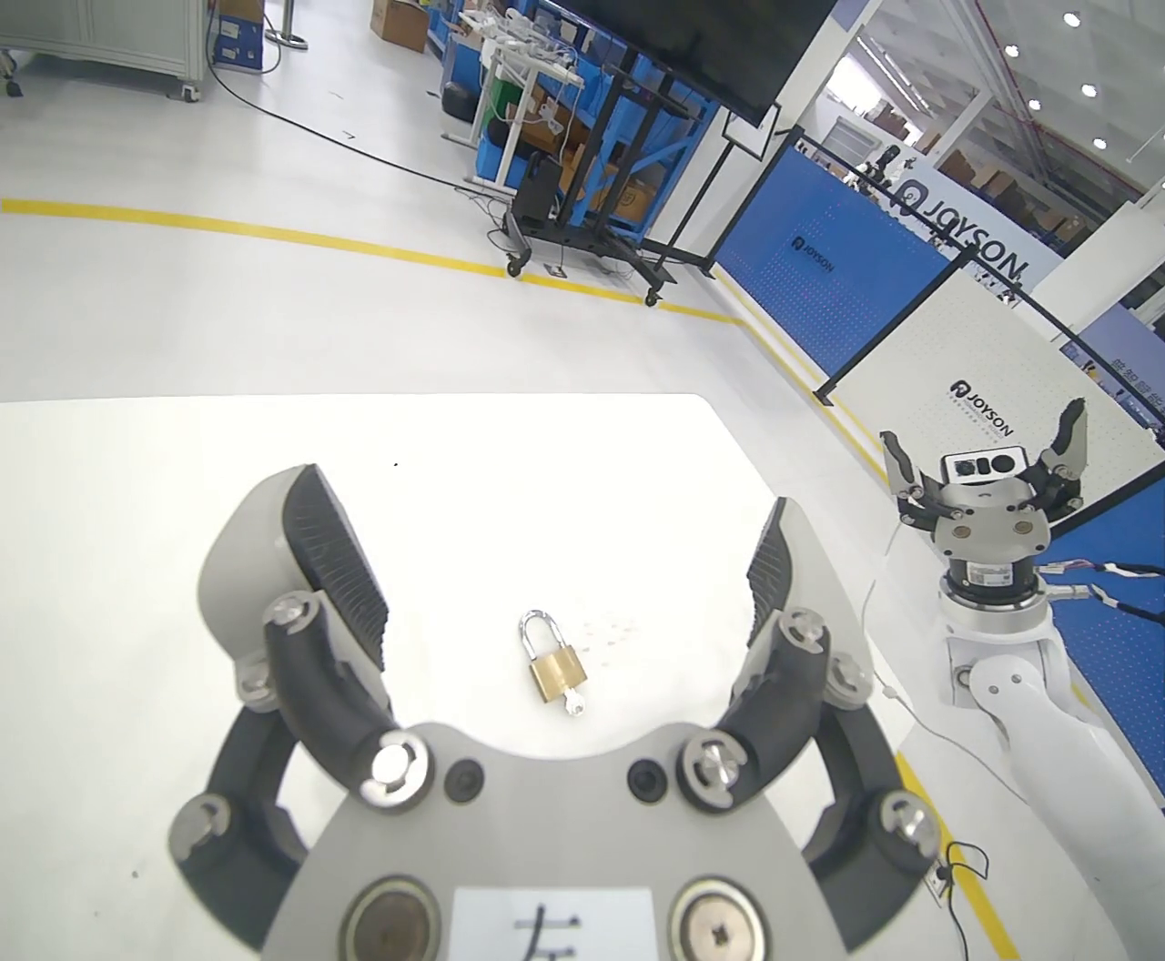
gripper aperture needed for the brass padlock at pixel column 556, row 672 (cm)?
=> 4.3 centimetres or so.
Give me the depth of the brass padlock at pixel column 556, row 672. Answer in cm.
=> 37.4 centimetres.
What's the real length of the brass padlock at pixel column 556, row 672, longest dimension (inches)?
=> I make the brass padlock at pixel column 556, row 672 about 3.8 inches.
